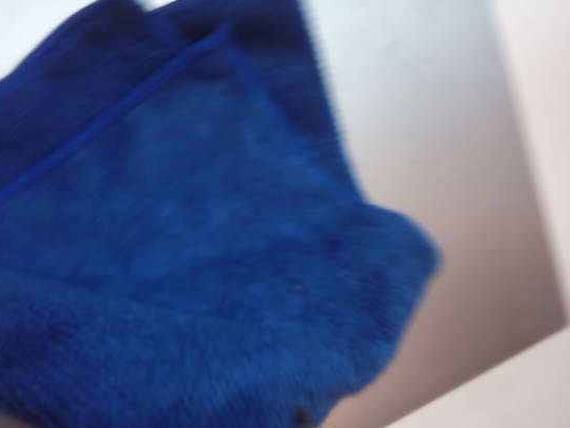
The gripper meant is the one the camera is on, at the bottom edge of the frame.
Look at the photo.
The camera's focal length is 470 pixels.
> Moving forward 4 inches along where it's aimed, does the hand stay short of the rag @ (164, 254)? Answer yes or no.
No
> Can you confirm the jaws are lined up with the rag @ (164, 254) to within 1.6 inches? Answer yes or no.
Yes
